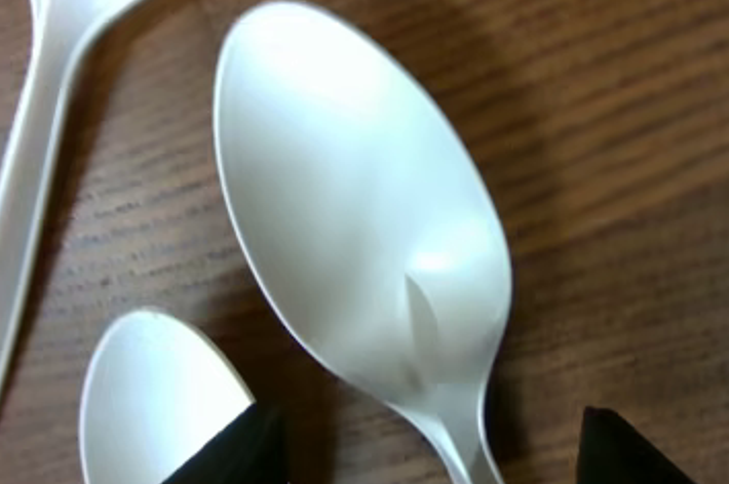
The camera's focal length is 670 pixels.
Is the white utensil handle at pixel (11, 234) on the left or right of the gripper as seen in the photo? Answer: Left
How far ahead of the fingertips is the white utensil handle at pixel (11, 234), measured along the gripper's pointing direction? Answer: About 3.3 centimetres
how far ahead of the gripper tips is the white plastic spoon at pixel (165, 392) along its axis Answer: About 1.6 centimetres
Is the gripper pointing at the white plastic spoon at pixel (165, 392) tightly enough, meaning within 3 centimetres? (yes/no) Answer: No
